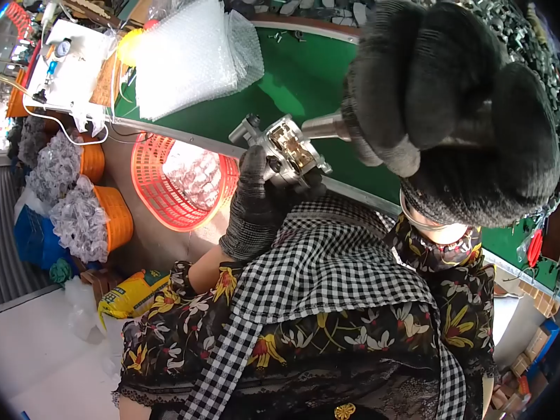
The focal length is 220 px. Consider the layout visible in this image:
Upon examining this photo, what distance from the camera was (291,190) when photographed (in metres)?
0.273

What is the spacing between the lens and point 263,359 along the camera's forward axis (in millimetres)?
136

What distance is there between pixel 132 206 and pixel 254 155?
5.401ft

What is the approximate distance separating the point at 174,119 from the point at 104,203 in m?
1.181

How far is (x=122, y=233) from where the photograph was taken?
120.8 centimetres

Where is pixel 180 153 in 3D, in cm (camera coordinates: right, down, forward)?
(-58.9, -33.5, 115.4)

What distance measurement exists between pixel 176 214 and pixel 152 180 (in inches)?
10.85

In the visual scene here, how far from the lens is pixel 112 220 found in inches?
42.31

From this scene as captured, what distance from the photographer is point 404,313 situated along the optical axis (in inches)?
5.72

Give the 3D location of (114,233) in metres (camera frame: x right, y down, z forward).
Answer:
(-1.085, 0.160, 1.110)

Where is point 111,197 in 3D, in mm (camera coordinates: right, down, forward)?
(-1161, -82, 1160)

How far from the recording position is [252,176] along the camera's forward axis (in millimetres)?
209

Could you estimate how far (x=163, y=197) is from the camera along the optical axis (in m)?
1.053

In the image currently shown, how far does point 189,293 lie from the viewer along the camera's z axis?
9.75 inches

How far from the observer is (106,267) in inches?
49.59
